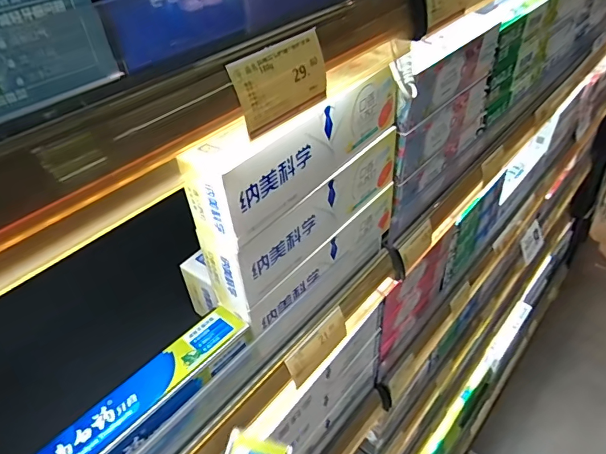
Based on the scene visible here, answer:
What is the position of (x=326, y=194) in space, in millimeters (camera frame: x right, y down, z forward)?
(18, -25, 353)

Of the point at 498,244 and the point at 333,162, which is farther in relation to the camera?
the point at 498,244

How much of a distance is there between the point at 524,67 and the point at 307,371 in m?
0.526

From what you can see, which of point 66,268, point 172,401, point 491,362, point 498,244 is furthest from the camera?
point 491,362

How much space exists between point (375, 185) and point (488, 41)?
0.201m

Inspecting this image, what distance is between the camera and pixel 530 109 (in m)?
0.680

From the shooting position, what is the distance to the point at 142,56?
0.190 meters

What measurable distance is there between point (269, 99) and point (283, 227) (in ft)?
0.372

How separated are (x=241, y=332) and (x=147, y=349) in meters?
0.253

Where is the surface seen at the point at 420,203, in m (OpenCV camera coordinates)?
(0.130, -0.026, 0.500)

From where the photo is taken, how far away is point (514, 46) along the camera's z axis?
0.573 metres

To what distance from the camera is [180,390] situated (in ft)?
1.006

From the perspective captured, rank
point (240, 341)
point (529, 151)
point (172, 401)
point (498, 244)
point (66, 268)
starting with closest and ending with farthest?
1. point (172, 401)
2. point (240, 341)
3. point (66, 268)
4. point (498, 244)
5. point (529, 151)

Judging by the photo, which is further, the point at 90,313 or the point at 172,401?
the point at 90,313

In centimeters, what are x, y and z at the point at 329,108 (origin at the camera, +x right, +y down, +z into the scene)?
(1.8, -8.2, 31.3)

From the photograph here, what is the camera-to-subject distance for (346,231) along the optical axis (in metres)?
0.406

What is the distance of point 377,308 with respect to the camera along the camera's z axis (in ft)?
1.759

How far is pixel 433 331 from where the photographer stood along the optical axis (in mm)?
754

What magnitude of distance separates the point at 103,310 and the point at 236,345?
0.255 metres

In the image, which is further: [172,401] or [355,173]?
[355,173]

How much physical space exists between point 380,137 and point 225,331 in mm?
207

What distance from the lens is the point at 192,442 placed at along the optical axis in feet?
1.068

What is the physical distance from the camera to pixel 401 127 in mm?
410
